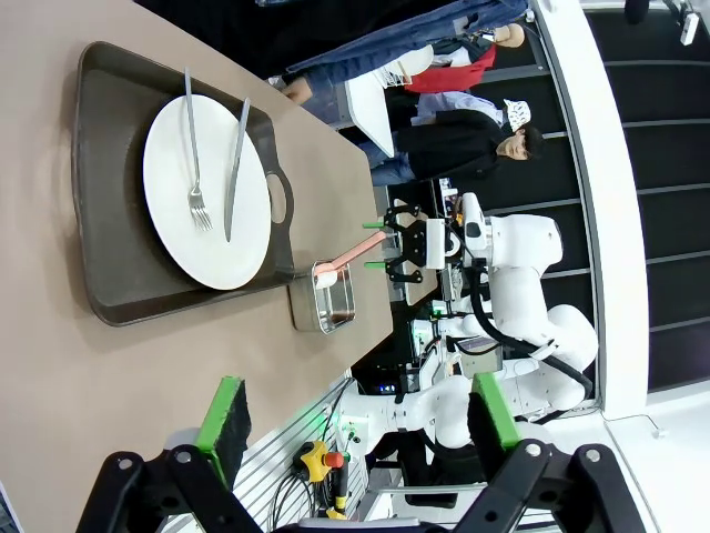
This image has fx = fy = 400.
For the spot at pixel (683, 136) versus the plate at (168, 167), closer to the camera is the plate at (168, 167).
The distance from the camera to the spot at pixel (617, 275) is 393.2 cm.
In camera coordinates, the spot at pixel (145, 126) has a depth of 40.0 cm.
A string stretched from the plate at (168, 167) to the spot at pixel (572, 39) would measure 502.9 cm.
As the crow flies, the spot at pixel (683, 136) to the spot at pixel (145, 126) is 536.1 cm.
The distance between the lens and the spot at pixel (175, 215) is 42.6 cm.
